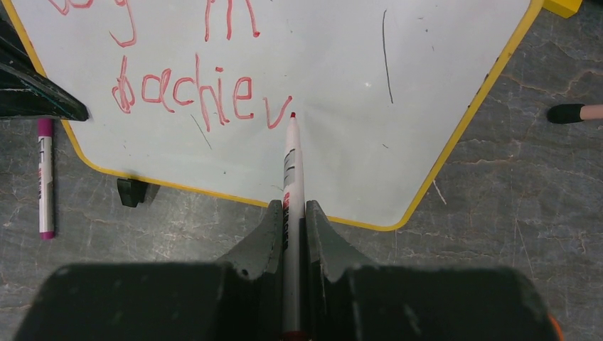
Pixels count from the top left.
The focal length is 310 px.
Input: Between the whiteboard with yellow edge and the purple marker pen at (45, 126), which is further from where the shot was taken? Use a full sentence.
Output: Comparing how far the purple marker pen at (45, 126) and the whiteboard with yellow edge are from the camera, the farther is the purple marker pen.
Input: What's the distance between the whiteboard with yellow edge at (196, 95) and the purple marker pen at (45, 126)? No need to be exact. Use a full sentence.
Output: From the whiteboard with yellow edge at (196, 95) to the purple marker pen at (45, 126) it is 20 centimetres.
